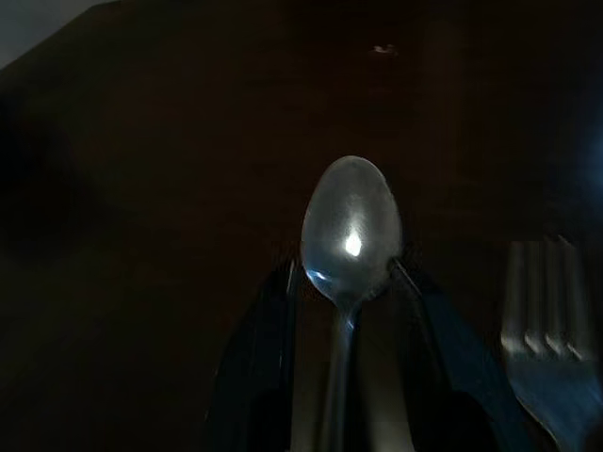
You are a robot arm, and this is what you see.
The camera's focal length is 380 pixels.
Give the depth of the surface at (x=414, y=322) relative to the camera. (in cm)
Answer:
8.2
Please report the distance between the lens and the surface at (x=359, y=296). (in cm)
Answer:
12.0
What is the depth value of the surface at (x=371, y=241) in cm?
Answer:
12.2
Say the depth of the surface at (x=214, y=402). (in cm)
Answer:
6.7
